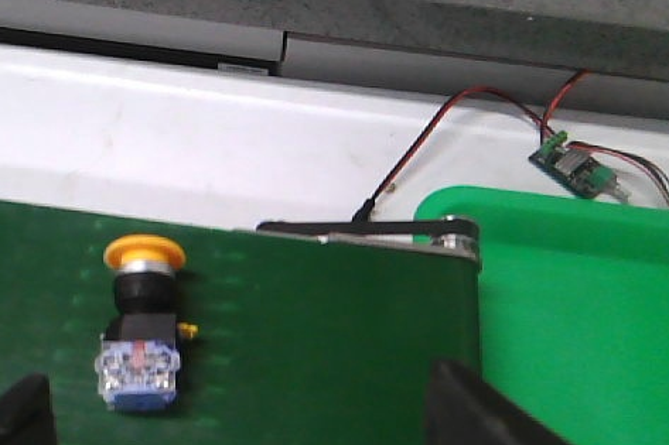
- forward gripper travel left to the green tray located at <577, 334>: 263 mm
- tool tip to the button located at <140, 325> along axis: 173 mm
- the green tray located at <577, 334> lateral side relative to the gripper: Right
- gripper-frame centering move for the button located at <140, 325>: Left 45 mm and down 75 mm
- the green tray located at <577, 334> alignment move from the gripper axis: Right 194 mm and down 127 mm
